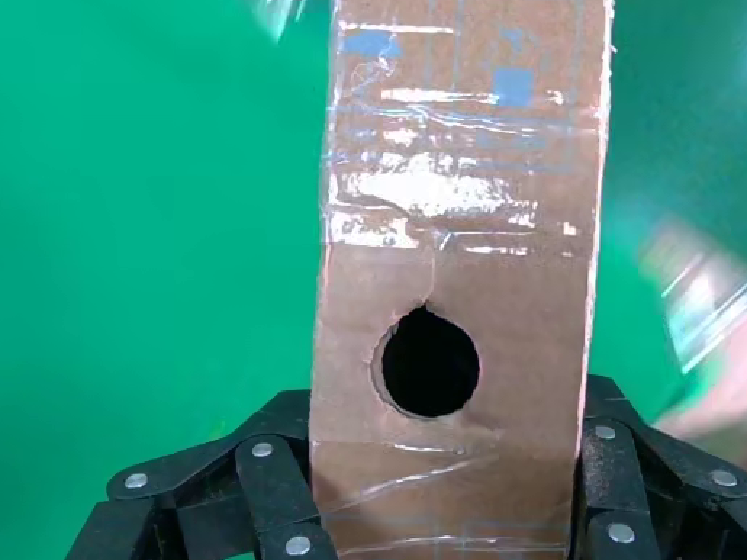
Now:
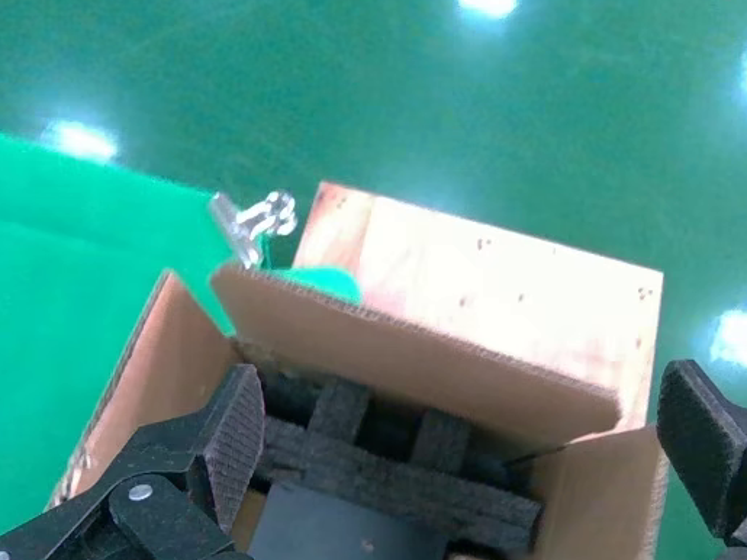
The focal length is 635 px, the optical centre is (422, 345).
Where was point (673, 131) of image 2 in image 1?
out of view
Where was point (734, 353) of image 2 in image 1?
out of view
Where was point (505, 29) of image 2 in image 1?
out of view
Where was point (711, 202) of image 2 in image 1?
out of view
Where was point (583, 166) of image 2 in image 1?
out of view
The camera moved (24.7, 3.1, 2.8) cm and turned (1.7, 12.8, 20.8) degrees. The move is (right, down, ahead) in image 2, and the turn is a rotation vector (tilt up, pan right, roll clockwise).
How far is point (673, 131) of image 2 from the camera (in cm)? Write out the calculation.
In image 1: out of view, so can't triangulate
Depth ≈ 60.5 cm
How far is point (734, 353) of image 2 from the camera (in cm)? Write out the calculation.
In image 1: out of view, so can't triangulate
Depth ≈ 57.3 cm
